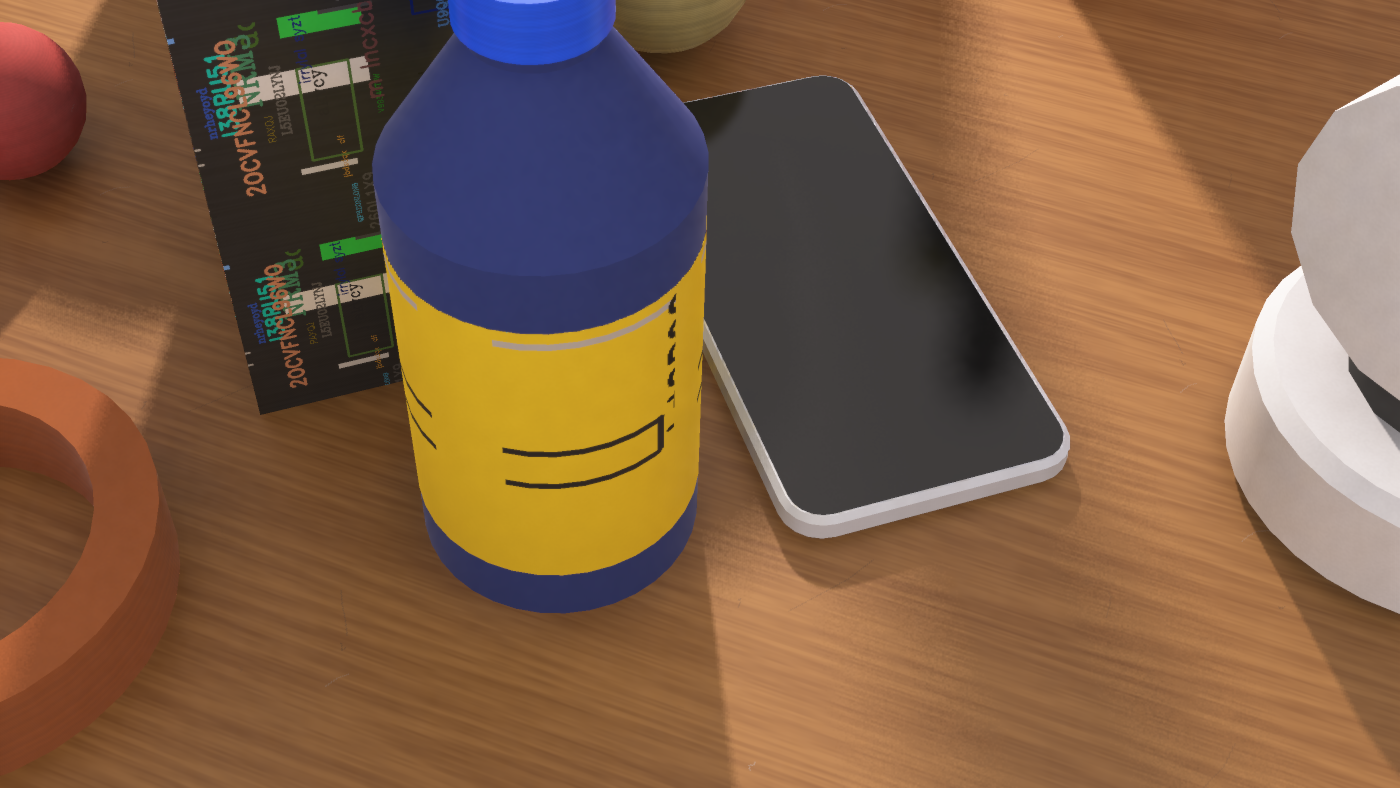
[request] The spot at pixel [507, 247] — depth? Answer in a sentence.
[reply] The depth is 326 millimeters.
[request] What's the camera's distance to the spot at pixel [907, 180]? Tell me briefly.
[reply] Looks like 497 millimeters.
[request] What distance is the phone at [853, 322] from the camera at? Tell me briefly.
[reply] 460 millimeters or so.
[request] need distance the phone at [853, 322] to the spot at pixel [907, 180]
Tell me briefly.
[reply] 58 millimeters
